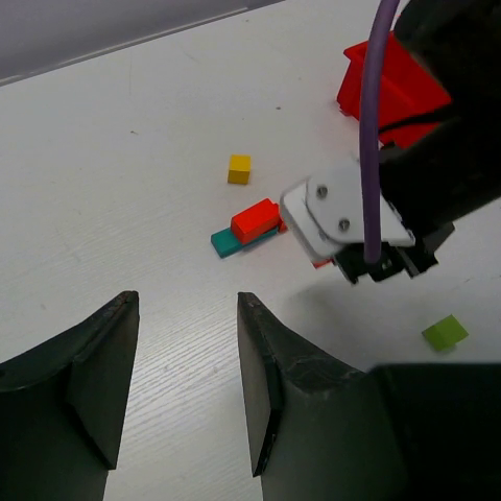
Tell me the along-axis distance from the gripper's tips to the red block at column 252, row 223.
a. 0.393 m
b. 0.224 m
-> b
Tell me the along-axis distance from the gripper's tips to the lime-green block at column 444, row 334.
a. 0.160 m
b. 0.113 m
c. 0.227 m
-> b
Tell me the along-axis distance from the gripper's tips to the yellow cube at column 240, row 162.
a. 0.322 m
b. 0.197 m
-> a
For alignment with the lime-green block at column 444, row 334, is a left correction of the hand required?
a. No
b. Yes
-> a
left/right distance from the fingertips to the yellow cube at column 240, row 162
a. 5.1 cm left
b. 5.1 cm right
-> b
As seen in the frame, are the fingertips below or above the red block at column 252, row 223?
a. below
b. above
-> a
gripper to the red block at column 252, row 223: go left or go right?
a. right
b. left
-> a
